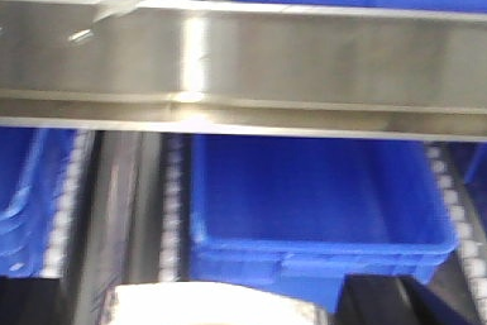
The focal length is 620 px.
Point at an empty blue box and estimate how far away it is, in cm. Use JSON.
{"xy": [315, 201], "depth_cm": 97.1}
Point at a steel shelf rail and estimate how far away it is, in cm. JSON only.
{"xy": [201, 57], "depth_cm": 41.7}
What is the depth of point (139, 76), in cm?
42.1
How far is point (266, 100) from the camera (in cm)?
44.4
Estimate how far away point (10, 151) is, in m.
0.97
